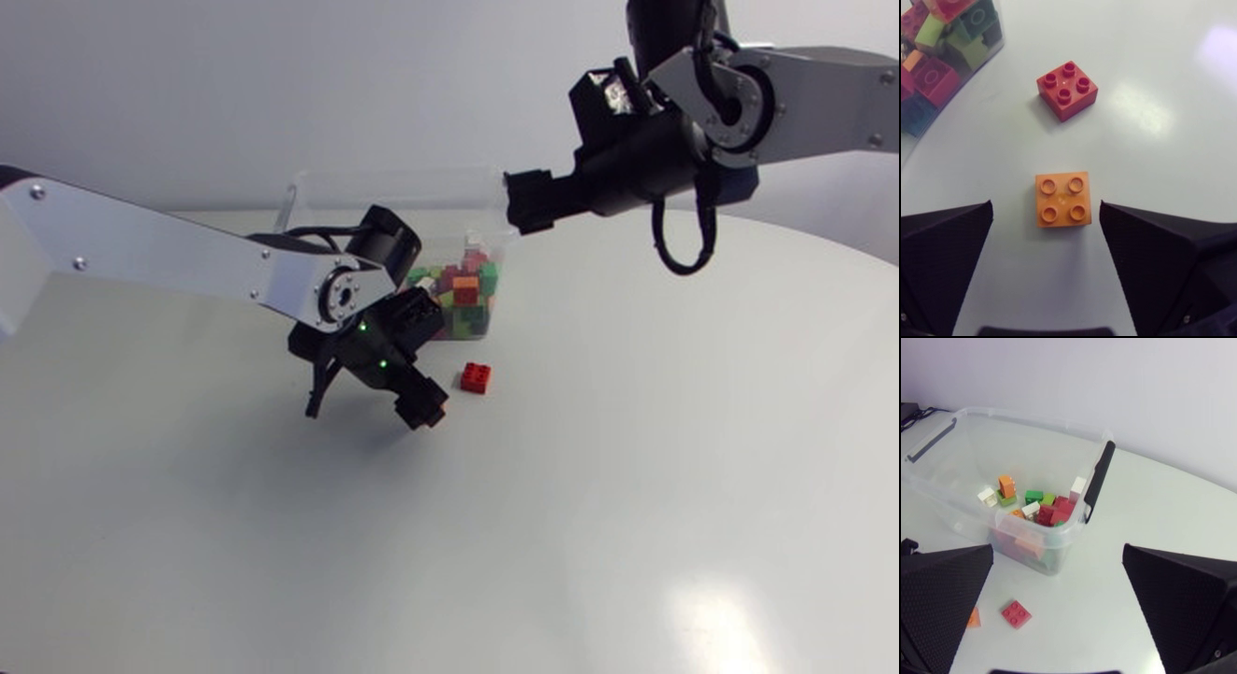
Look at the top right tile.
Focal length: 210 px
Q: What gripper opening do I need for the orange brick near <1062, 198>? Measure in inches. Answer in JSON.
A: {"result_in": 1.2}
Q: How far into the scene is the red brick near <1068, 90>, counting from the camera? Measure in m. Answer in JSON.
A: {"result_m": 0.135}
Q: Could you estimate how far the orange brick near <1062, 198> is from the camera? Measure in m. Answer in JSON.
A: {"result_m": 0.119}
